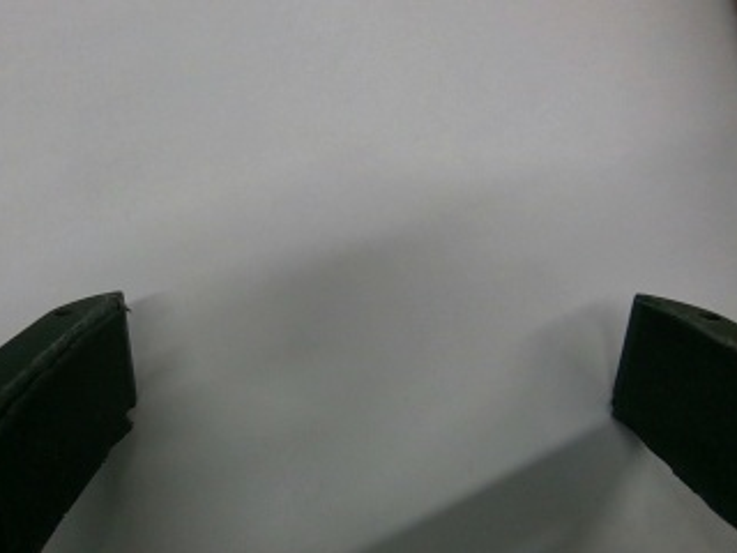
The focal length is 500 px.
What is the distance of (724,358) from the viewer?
0.072m

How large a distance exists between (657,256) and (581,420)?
4.7cm

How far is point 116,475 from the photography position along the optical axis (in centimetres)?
8.5

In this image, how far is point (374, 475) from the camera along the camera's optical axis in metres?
0.100

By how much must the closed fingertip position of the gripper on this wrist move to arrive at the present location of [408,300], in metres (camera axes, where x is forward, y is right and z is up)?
(0.002, 0.008, 0.002)

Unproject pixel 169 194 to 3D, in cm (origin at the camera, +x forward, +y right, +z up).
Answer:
(12.4, -5.1, 2.1)

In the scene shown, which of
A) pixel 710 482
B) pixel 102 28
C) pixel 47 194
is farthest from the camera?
pixel 102 28

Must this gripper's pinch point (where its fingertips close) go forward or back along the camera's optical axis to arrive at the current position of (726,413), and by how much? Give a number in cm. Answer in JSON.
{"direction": "back", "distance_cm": 4.2}

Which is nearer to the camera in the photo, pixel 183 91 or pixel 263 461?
pixel 263 461

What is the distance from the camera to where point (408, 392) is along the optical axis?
4.23 inches

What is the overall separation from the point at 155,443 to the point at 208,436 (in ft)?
0.042

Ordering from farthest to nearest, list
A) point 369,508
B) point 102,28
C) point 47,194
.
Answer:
1. point 102,28
2. point 47,194
3. point 369,508

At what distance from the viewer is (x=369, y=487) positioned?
0.099 m

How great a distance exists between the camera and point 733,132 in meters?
0.141

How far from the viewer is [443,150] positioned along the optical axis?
133 mm

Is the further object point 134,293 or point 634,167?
point 634,167

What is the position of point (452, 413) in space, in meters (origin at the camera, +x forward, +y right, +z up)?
(0.106, 0.017, -0.029)

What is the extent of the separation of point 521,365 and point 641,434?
2.8 centimetres

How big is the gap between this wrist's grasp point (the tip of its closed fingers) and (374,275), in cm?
0.9

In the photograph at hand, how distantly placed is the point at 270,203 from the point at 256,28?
0.062 meters

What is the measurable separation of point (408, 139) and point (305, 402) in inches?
2.89

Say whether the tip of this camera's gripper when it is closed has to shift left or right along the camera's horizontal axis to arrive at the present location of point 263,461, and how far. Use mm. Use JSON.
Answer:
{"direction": "left", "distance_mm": 22}

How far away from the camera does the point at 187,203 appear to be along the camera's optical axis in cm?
12.3

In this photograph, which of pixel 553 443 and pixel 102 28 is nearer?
pixel 553 443

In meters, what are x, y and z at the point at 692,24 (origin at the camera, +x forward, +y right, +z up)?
(0.156, 0.096, 0.075)

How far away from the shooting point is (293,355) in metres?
0.109

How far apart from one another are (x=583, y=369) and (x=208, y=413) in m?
0.081
